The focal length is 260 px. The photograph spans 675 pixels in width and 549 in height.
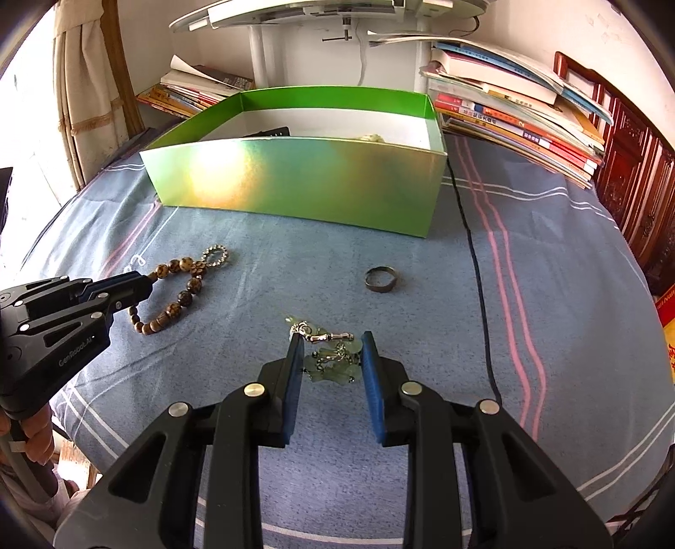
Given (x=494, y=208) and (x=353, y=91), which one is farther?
(x=353, y=91)

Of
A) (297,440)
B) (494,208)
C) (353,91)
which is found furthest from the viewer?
(353,91)

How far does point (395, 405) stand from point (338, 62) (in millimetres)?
634

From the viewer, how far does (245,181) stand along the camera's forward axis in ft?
0.624

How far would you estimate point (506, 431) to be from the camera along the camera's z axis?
5.1 cm

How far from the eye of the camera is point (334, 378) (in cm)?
11.5

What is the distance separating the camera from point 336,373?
114 mm

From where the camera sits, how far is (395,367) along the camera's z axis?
9.0 centimetres

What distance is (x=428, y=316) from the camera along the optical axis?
0.152 metres

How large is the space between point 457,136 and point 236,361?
38.8 cm

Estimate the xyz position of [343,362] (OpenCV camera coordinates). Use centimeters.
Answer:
(0.4, 4.0, 11.4)

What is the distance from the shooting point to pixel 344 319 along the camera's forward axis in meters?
0.154

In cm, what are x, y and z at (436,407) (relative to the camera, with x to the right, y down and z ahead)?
(3.0, 3.9, 6.6)

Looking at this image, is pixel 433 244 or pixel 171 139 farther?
pixel 171 139

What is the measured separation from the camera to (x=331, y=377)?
0.114 meters

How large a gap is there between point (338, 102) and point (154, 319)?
0.325 m

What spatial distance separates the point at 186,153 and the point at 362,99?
0.230 meters

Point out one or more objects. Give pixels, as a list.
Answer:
- bunched green bracelet [333,364]
- dark ring [380,277]
